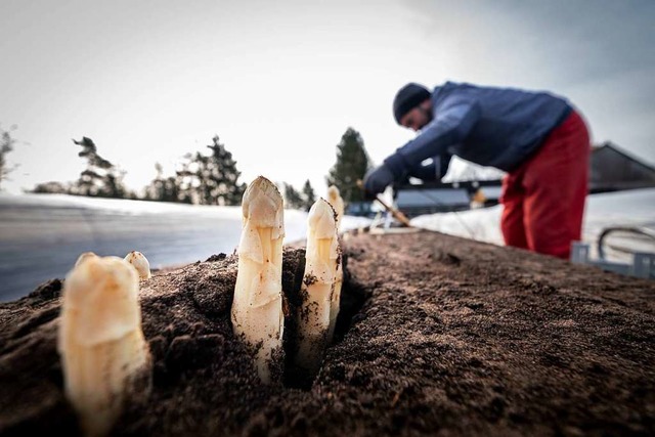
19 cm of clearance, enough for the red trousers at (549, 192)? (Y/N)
N
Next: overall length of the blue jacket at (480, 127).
I make the blue jacket at (480, 127) about 90 cm.
